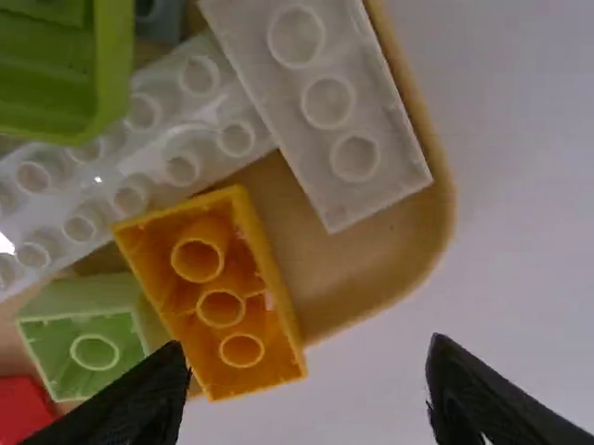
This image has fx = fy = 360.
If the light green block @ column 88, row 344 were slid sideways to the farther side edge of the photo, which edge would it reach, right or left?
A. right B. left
A
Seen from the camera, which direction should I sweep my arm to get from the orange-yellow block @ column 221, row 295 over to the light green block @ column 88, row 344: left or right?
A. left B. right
A
